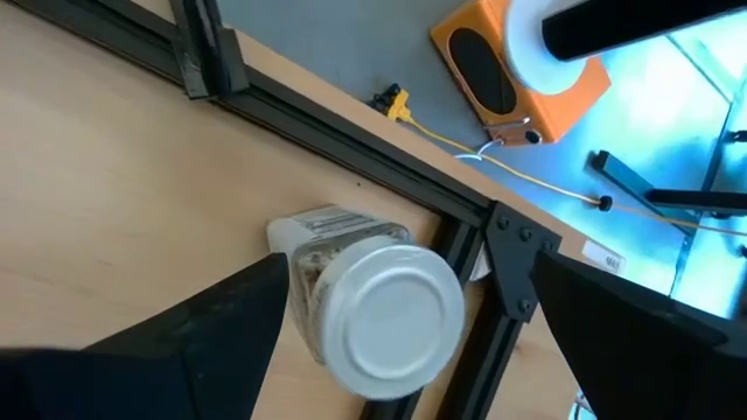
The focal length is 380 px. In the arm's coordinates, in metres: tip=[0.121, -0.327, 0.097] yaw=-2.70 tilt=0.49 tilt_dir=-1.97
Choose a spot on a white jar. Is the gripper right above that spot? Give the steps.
White jar: at (377, 298)
Where the gripper would land: (409, 274)
Offset right in the image ≈ -0.009 m
Offset up in the image ≈ -0.006 m
Image right, in the arm's axes = (cos(yaw), sin(yaw)) = (cos(-2.70), sin(-2.70)) = (-0.904, -0.427)
Image up, in the arm's axes = (-sin(yaw), cos(yaw)) = (0.427, -0.904)
Move = offset right × image right + offset up × image up = -0.009 × (-0.904, -0.427) + (-0.006) × (0.427, -0.904) = (0.006, 0.009) m
New position = tip + move = (0.121, -0.327) + (0.006, 0.009) = (0.127, -0.318) m
Distance to move = √(0.006² + 0.009²) = 0.011 m
Lined up (within 0.02 m)? 0.011 < 0.02, so yes
